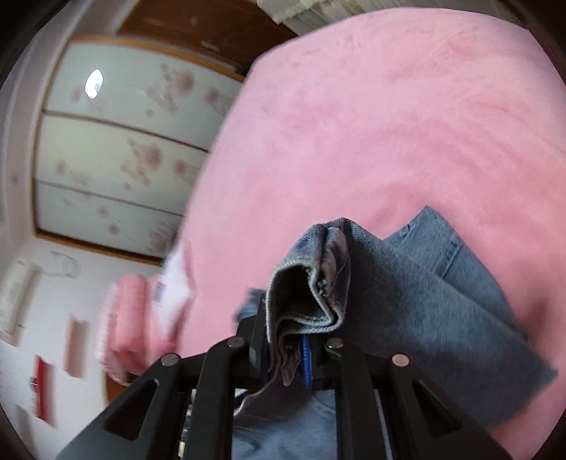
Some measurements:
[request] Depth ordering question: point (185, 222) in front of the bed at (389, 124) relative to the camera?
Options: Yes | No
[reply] No
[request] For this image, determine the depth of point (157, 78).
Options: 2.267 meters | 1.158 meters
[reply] 1.158 meters
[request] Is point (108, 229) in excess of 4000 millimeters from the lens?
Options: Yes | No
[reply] No
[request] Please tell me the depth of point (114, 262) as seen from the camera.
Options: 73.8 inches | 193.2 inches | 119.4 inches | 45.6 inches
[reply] 73.8 inches
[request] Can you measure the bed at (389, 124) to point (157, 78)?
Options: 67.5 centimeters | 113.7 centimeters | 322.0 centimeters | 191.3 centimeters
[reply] 191.3 centimeters
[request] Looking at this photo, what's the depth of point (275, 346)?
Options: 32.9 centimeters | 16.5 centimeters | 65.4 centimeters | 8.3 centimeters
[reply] 8.3 centimeters
